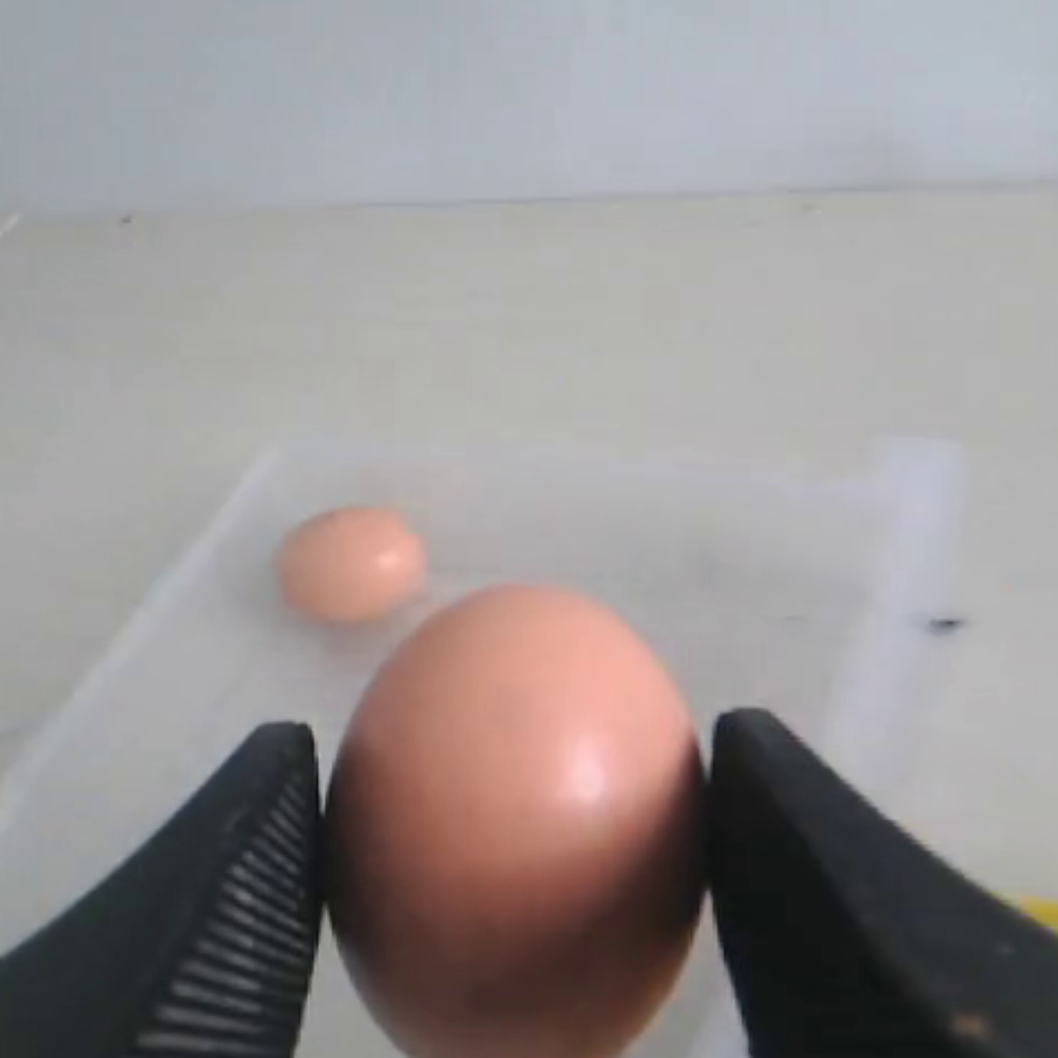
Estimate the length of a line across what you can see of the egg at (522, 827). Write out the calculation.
True size: about 3.9 cm
Endpoints: (326, 827), (700, 827)
Size in pixels = 700 - 326 = 374 px
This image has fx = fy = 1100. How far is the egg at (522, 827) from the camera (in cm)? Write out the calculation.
Distance = focal length * true size / size in pixels = 1100 * 3.9 / 374 = 11.5 cm
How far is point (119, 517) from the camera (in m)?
0.514
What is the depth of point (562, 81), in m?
0.507
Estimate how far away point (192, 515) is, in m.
0.497
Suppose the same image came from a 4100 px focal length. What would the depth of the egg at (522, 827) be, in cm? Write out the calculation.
Distance = focal length * true size / size in pixels = 4100 * 3.9 / 374 = 42.8 cm
